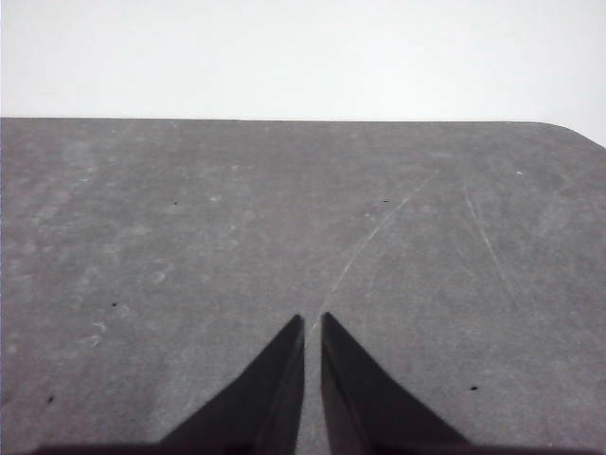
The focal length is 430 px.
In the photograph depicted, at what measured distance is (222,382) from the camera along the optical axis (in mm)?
262

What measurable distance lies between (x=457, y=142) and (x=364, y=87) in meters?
0.17

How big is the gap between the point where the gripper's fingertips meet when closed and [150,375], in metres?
0.18

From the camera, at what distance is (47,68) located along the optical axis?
63.0cm

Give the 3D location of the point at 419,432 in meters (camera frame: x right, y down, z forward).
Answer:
(0.017, 0.033, 0.068)

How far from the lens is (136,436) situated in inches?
9.04

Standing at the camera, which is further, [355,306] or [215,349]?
[355,306]

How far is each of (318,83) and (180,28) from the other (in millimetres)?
214

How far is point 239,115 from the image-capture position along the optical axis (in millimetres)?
685

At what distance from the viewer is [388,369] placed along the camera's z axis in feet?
0.90

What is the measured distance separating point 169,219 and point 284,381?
1.200ft

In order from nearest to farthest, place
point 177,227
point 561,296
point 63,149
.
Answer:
point 561,296 < point 177,227 < point 63,149

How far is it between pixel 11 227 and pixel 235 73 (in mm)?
381

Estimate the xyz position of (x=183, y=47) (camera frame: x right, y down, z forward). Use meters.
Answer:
(-0.186, -0.261, 0.627)

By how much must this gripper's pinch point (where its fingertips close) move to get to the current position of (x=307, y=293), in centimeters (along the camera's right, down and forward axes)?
(-0.4, 2.3, 21.2)

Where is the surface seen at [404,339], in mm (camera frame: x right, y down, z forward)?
(66, 79, 298)

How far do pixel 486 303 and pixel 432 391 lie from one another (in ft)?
0.34

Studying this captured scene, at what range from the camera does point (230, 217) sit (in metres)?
0.43

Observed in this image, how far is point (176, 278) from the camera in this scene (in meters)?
0.34

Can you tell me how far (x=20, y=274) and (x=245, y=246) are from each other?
7.05 inches

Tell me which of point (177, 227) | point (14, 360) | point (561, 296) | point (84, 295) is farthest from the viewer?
point (177, 227)

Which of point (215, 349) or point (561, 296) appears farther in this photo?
point (561, 296)

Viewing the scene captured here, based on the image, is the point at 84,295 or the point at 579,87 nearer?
the point at 84,295

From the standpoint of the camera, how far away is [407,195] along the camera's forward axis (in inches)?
19.30

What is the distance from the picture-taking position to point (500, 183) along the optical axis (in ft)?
1.74

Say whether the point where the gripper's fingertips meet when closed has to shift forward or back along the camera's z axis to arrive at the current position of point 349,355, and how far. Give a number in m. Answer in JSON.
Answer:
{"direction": "back", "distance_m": 0.028}

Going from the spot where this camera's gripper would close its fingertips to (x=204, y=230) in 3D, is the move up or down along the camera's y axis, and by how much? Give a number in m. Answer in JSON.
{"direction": "up", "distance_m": 0.025}
